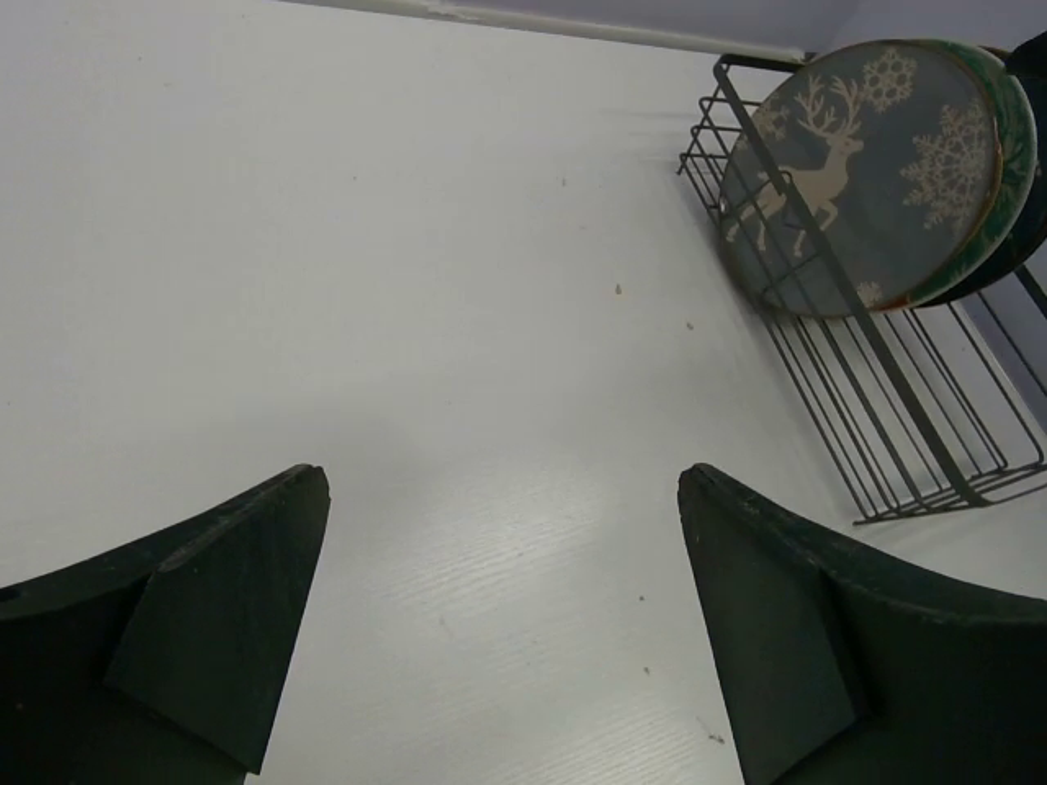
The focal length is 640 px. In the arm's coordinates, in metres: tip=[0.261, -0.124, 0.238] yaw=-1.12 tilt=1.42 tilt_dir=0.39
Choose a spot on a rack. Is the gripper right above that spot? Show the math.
Rack: pixel (928, 432)
Going straight down, the gripper lands at: (363, 636)
Offset right in the picture ≈ 0.323 m
Offset up in the picture ≈ 0.124 m
Picture right, in the arm's axes = (cos(yaw), sin(yaw)) = (cos(-1.12), sin(-1.12)) = (0.436, -0.900)
Picture up, in the arm's axes = (-sin(yaw), cos(yaw)) = (0.900, 0.436)
Move = offset right · picture right + offset up · picture up = 0.323 · (0.436, -0.900) + 0.124 · (0.900, 0.436) = (0.252, -0.237) m
Target = tip + move = (0.261, -0.124) + (0.252, -0.237) = (0.513, -0.361) m
Distance to move = √(0.252² + (-0.237)²) = 0.346 m
Lined up (within 0.02 m)? 0.346 ≥ 0.02, so no
